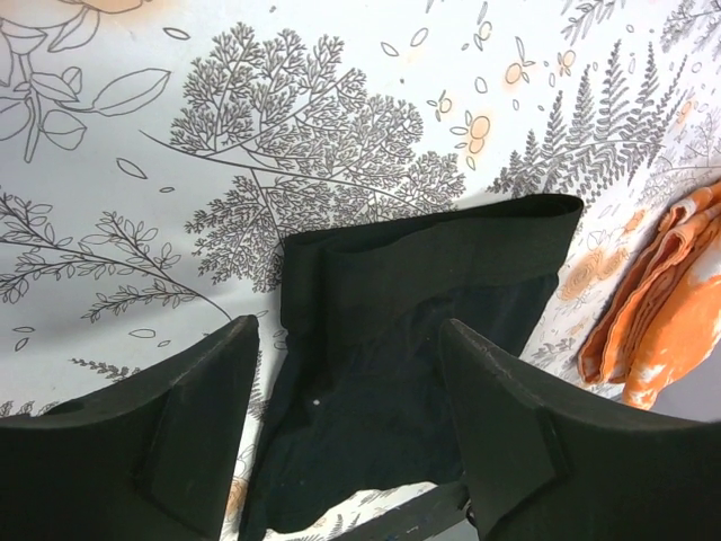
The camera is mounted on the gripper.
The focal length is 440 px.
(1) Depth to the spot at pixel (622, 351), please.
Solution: 41.0 cm
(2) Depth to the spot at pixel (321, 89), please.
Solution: 13.8 cm
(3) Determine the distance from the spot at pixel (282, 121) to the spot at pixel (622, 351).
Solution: 40.6 cm
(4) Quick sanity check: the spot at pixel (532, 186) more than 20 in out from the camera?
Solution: no
